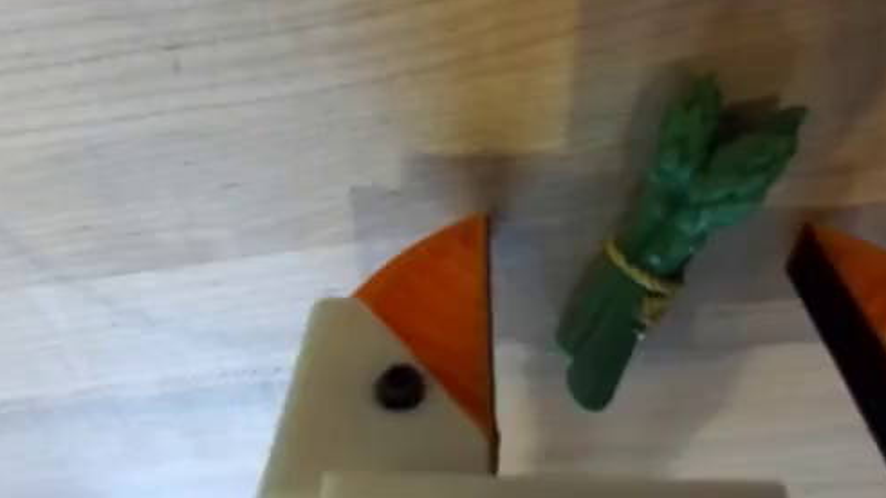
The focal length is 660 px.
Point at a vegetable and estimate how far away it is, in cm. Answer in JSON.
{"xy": [668, 239], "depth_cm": 16.9}
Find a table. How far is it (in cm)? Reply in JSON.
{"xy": [181, 139], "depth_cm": 17.3}
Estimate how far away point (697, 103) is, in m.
0.15
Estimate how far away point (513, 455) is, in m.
0.24
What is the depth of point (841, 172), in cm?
17.6
